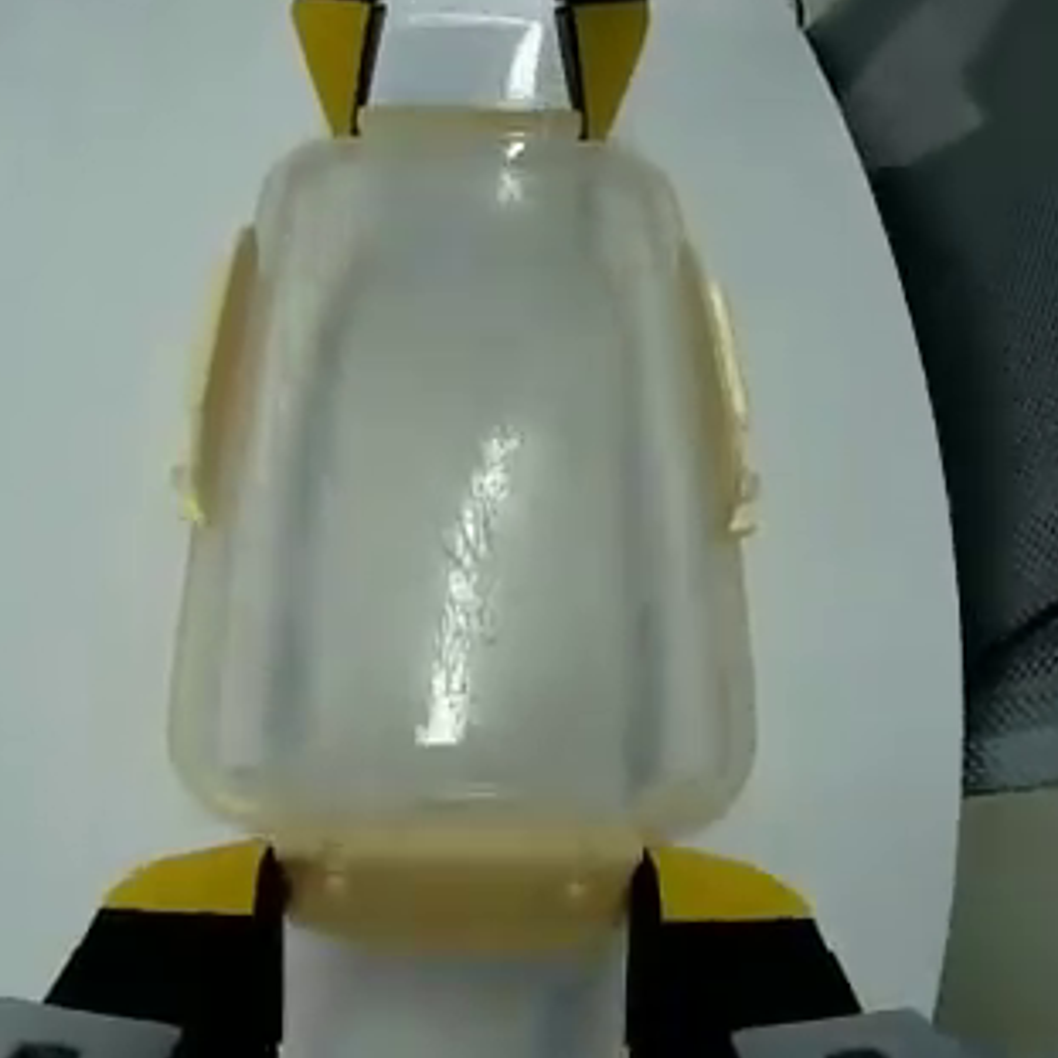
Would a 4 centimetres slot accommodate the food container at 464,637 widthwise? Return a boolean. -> false
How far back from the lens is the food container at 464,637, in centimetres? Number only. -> 13.0
